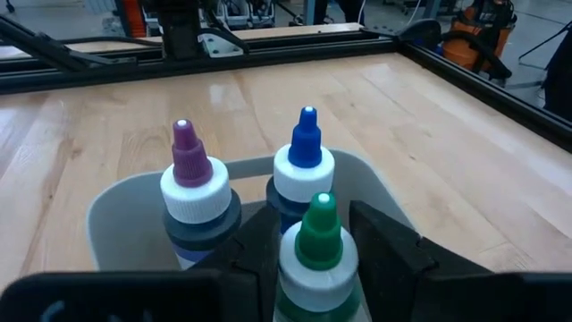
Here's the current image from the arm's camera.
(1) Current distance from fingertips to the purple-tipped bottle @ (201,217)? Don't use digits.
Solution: Four centimetres.
